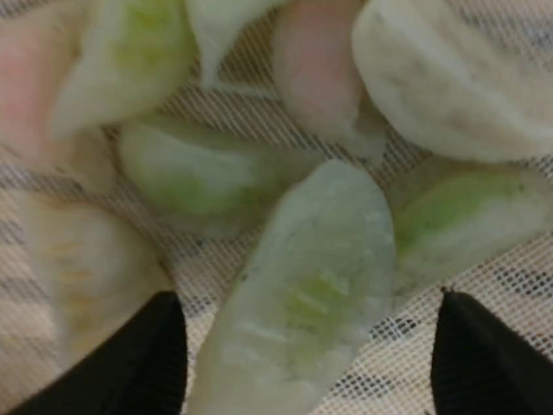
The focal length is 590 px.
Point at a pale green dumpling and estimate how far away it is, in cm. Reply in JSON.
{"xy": [131, 71], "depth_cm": 11.0}
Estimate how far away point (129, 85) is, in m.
0.112
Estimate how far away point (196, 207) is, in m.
0.125
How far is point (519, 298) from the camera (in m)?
0.132
